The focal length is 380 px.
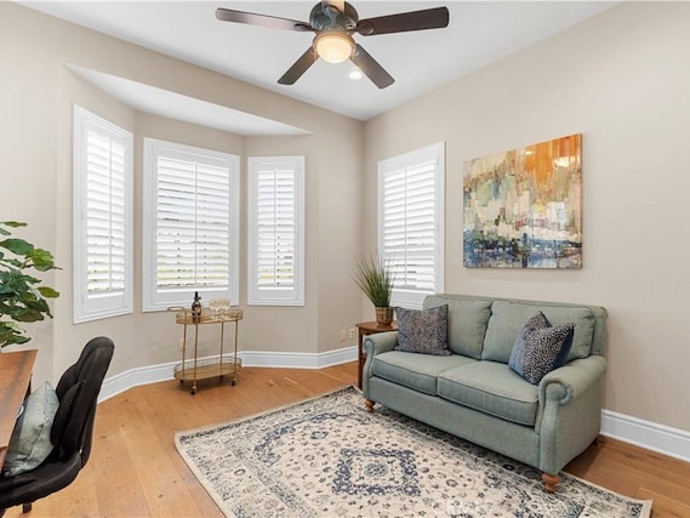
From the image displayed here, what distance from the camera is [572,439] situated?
2141 millimetres

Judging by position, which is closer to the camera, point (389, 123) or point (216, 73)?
point (216, 73)

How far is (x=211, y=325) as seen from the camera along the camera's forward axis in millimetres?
4337

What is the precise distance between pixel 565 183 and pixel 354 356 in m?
3.07

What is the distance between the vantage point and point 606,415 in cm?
266

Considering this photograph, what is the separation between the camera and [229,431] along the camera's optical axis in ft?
9.27

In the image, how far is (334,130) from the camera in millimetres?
4582

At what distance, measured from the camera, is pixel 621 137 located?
260 cm

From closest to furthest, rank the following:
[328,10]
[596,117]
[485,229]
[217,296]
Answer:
[328,10]
[596,117]
[485,229]
[217,296]

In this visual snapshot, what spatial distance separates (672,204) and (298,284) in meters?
3.46

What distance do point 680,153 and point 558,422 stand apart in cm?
186

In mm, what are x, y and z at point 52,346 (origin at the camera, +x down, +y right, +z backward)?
(663, -2212, -2975)

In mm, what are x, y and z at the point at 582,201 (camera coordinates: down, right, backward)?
(-425, 1775, -2774)

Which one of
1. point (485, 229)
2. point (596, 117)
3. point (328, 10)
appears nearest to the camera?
point (328, 10)

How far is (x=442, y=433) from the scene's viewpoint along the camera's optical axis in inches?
109

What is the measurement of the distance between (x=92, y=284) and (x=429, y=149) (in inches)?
134

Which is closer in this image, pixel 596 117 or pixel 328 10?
pixel 328 10

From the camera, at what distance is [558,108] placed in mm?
2938

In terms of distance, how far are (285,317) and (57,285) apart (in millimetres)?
2188

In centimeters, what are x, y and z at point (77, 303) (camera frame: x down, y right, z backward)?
(37, -218, -319)

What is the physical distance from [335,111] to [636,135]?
120 inches

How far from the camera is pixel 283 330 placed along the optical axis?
450 centimetres
